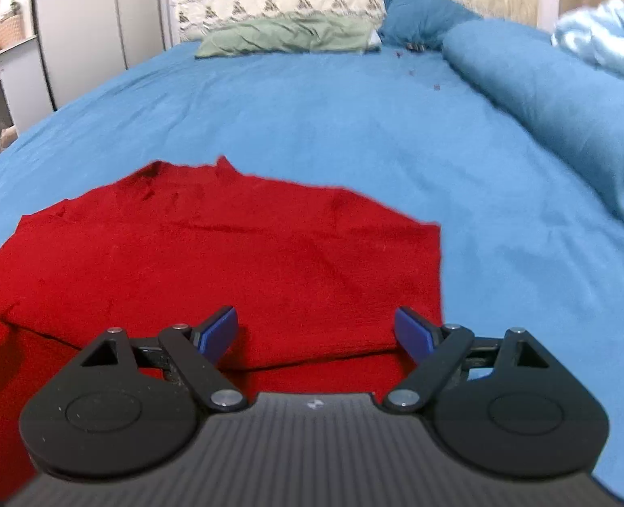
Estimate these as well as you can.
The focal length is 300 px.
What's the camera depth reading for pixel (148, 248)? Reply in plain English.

The camera is 180 mm from pixel (148, 248).

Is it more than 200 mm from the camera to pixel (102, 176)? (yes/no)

yes

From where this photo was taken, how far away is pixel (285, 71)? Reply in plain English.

632 mm or so.

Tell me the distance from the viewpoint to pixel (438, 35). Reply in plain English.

I'd estimate 871 mm.

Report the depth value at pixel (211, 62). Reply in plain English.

I'd estimate 774 mm.

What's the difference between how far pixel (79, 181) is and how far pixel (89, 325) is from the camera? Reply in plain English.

It's 148 mm deeper.

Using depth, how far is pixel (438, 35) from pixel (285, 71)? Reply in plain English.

roughly 733 mm

